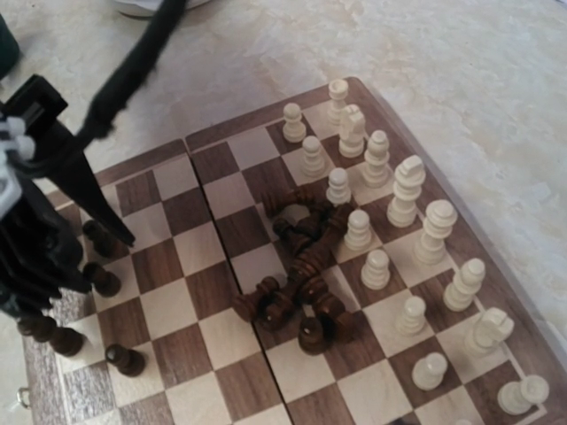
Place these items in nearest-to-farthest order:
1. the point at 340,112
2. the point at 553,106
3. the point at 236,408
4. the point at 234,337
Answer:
the point at 236,408, the point at 234,337, the point at 340,112, the point at 553,106

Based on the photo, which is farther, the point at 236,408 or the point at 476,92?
the point at 476,92

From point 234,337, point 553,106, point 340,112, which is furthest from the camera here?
point 553,106

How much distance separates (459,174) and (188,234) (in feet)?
0.643

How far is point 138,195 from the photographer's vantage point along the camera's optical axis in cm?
30.8

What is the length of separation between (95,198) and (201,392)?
0.116m

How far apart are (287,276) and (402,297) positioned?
66 millimetres

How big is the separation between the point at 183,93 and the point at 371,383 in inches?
11.63

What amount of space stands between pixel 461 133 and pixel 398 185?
12.8 centimetres

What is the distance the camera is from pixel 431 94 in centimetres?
36.1

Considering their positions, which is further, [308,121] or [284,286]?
[308,121]

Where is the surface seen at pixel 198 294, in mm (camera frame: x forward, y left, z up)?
(263, 48, -48)

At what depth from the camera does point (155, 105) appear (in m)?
0.394

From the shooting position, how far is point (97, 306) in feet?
0.876

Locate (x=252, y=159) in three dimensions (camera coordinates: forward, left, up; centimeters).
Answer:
(31.3, 1.9, 3.7)

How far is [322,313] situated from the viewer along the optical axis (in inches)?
9.20

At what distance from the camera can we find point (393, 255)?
0.262 metres

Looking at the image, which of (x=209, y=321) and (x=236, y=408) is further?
(x=209, y=321)

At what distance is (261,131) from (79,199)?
0.153 m

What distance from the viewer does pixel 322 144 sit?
31.3cm

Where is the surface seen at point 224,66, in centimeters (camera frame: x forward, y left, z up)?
(41.1, 5.1, 13.7)

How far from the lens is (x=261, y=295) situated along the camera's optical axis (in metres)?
0.246

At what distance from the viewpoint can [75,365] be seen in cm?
24.8
